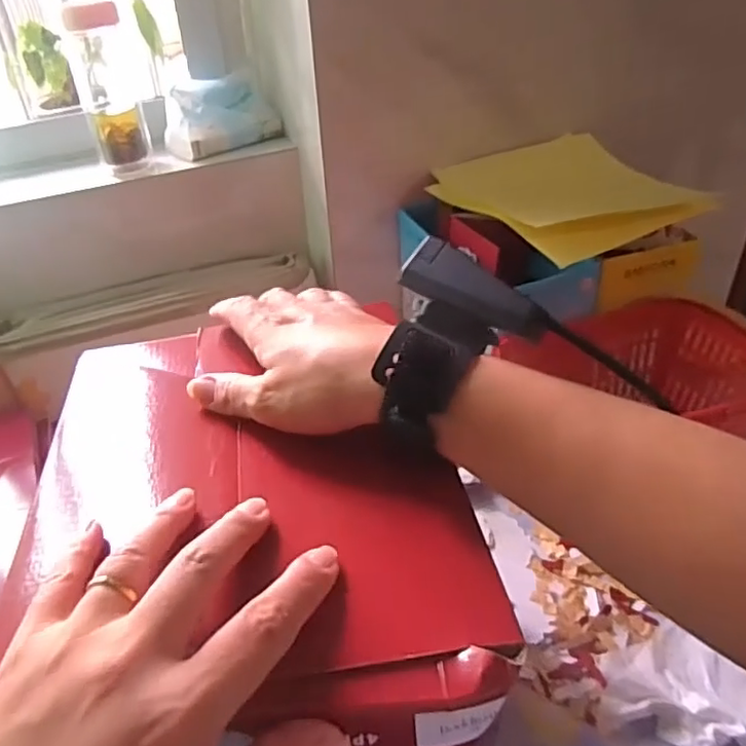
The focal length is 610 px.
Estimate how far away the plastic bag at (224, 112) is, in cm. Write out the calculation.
Edges: (166, 122), (281, 122)
Physical size ≈ 14.6 cm
Size in the image = 281 - 166 = 115 px
Depth = focal length · physical size / size in the image = 610 · 14.6 / 115 = 77.4 cm
